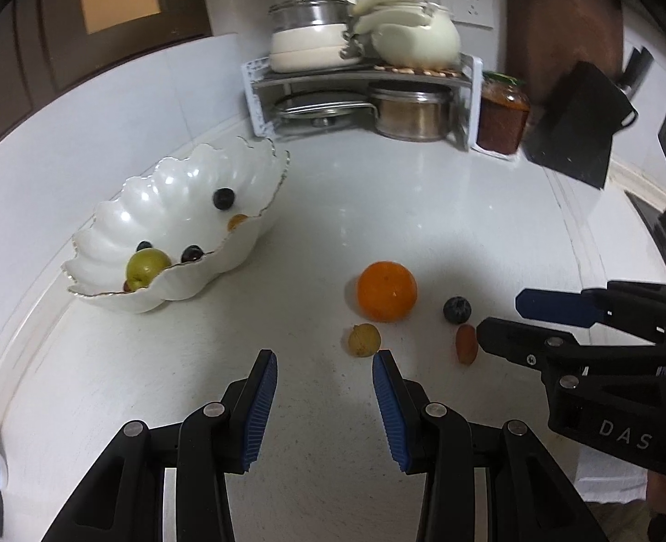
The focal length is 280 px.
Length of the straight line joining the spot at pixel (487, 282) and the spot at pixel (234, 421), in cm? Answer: approx. 23.1 centimeters
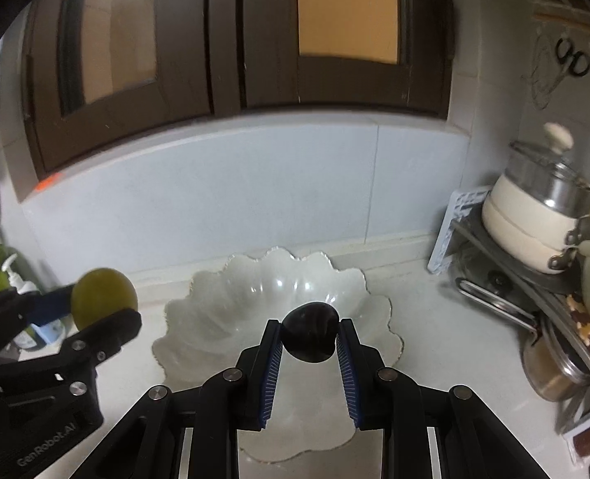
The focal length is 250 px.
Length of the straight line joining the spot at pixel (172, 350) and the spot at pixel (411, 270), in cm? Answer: approx. 40.7 centimeters
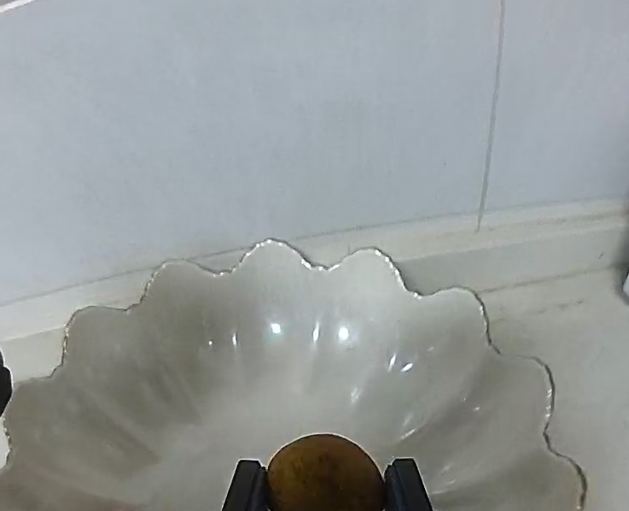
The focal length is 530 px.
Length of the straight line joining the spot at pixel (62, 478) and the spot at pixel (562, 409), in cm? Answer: approx. 30.1 centimeters
